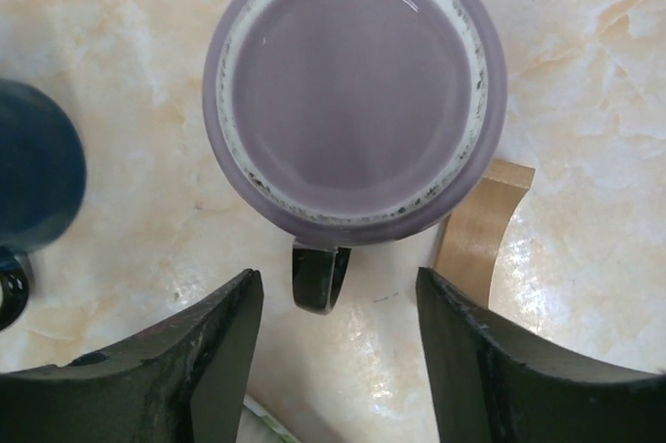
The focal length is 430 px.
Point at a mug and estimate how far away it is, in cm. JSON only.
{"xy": [356, 80], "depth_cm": 11.1}
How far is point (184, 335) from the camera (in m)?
0.086
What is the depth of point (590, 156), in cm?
18.7
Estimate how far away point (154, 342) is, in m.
0.083
